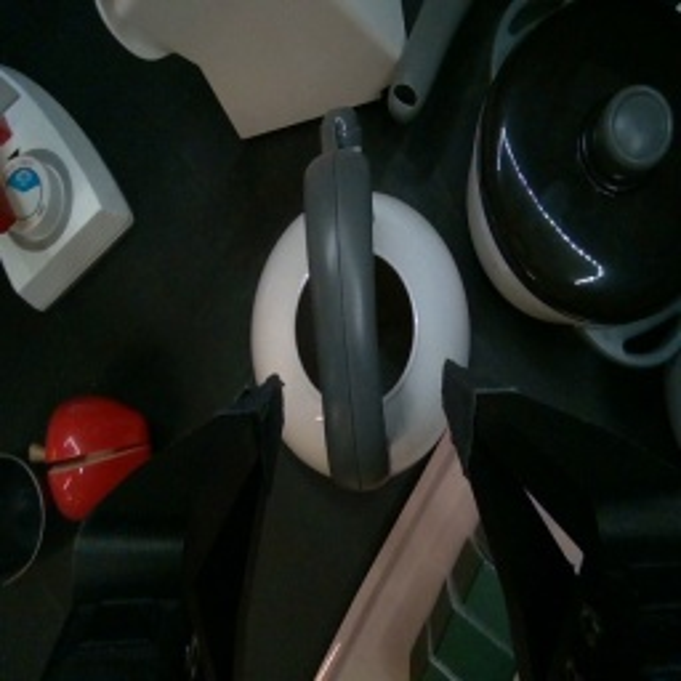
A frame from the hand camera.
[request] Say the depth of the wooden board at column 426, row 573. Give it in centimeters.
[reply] Around 23 cm.
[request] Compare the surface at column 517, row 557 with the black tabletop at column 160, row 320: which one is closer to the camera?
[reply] The surface at column 517, row 557.
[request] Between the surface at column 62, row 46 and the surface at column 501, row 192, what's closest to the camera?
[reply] The surface at column 501, row 192.
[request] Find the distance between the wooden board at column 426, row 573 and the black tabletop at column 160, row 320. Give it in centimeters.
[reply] Around 19 cm.
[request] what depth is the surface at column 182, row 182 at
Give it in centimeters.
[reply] Around 26 cm.
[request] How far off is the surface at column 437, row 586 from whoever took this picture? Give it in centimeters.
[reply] Around 23 cm.
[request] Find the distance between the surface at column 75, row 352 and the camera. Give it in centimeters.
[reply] Around 26 cm.
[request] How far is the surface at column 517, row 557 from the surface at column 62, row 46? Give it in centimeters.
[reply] Around 34 cm.
